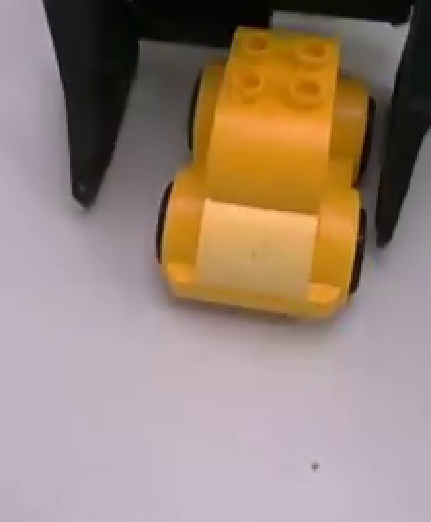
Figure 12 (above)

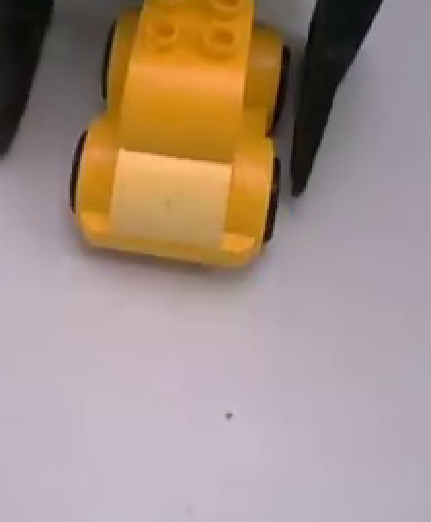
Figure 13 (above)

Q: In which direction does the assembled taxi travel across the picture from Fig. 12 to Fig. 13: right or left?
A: left
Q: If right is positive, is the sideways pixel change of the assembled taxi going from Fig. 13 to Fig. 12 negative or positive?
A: positive
